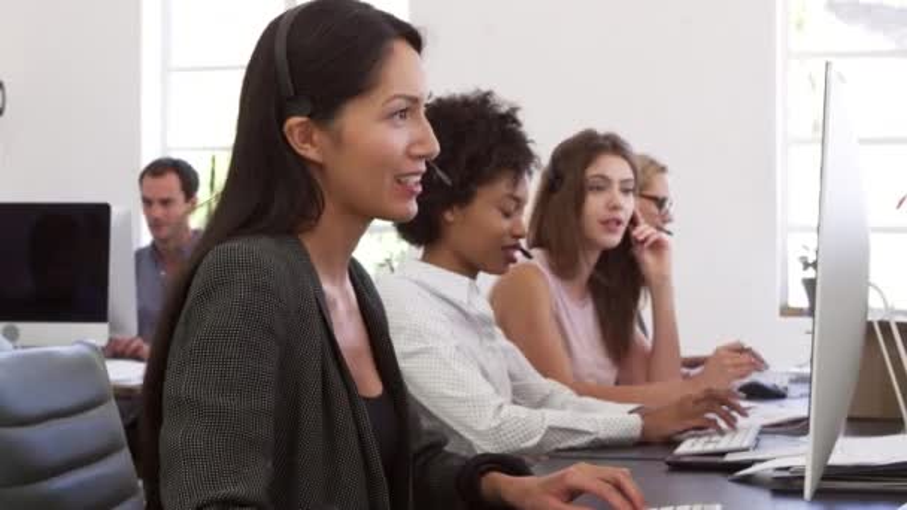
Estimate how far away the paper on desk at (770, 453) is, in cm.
192.5
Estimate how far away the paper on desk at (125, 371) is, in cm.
402.0
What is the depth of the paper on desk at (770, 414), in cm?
266.8
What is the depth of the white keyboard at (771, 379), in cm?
360.3
